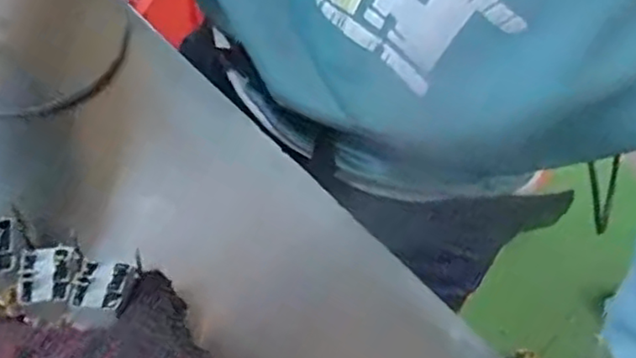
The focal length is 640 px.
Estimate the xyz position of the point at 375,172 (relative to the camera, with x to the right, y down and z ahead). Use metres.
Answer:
(0.040, -0.004, 0.459)

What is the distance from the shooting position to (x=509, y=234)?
0.54m

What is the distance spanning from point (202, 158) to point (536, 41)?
250mm

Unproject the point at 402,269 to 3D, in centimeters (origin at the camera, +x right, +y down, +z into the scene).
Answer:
(4.9, 5.4, 38.1)

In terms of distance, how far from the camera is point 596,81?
10.37 inches

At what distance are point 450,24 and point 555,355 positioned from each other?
812 millimetres

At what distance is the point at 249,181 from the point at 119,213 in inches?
3.65

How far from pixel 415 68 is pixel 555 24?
0.08 metres

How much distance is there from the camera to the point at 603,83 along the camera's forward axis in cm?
26.3

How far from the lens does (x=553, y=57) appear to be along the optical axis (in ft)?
0.86

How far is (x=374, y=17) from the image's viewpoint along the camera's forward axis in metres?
0.32

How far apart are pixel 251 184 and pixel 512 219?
225mm

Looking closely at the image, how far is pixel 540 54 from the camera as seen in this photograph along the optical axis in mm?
265

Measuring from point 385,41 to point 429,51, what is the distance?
28 mm

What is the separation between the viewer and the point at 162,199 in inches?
17.27

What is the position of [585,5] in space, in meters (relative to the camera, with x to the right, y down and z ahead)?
(0.091, -0.059, 0.237)

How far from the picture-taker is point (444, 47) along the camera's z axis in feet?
0.96

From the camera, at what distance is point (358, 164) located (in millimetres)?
461
